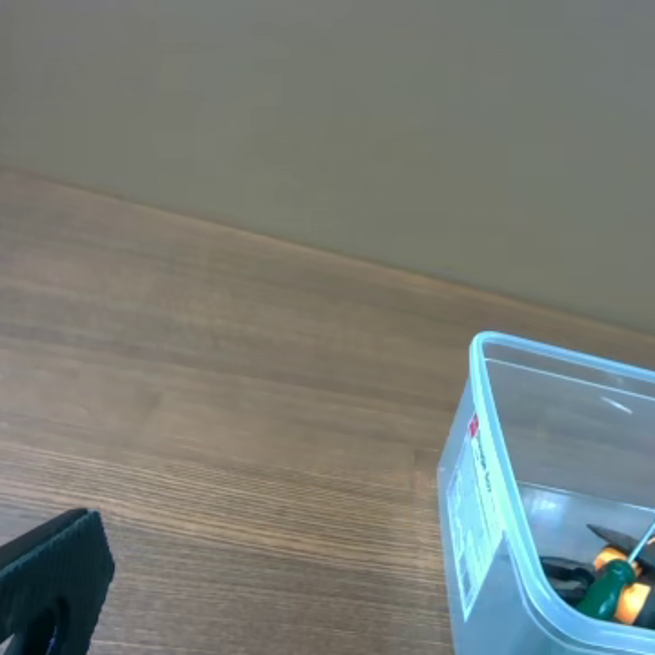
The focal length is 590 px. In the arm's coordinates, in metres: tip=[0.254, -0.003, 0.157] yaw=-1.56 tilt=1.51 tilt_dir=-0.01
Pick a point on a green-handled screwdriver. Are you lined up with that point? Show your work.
Green-handled screwdriver: at (599, 603)
Spot straight below the gripper: below the image
Gap right in the image ≈ 0.151 m
Gap up in the image ≈ 0.120 m
Image right, in the arm's axes = (cos(yaw), sin(yaw)) = (cos(-1.56), sin(-1.56)) = (0.011, -1.000)
Image up, in the arm's axes = (-sin(yaw), cos(yaw)) = (1.000, 0.011)
Move = gap right · image right + gap up · image up = 0.151 · (0.011, -1.000) + 0.120 · (1.000, 0.011) = (0.122, -0.150) m
Goal = tip + move = (0.254, -0.003) + (0.122, -0.150) = (0.376, -0.153) m
Length of the move = √(0.122² + (-0.150)²) = 0.193 m
Lined up (within 0.02 m)? 0.193 ≥ 0.02, so no
